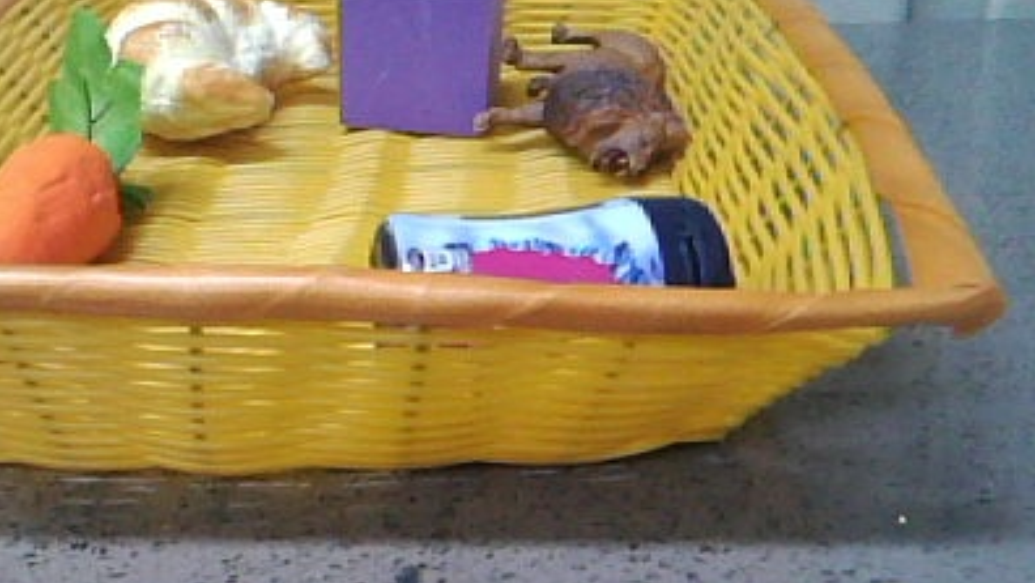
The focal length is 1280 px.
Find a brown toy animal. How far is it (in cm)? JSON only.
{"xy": [605, 103], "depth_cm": 45.3}
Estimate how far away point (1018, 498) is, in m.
0.29
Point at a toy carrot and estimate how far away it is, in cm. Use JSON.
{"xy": [58, 205], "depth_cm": 38.1}
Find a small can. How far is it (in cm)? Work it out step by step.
Location: (620, 239)
Edge pixels: (380, 232), (725, 242)
Apparent span = √((725 − 380)² + (242 − 232)²) = 345 px
Physical span ≈ 7.9 cm
Distance from the camera = focal length × physical span / apparent span = 1280 × 7.9 / 345 = 29.3 cm
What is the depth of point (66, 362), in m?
0.26
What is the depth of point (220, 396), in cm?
26.4
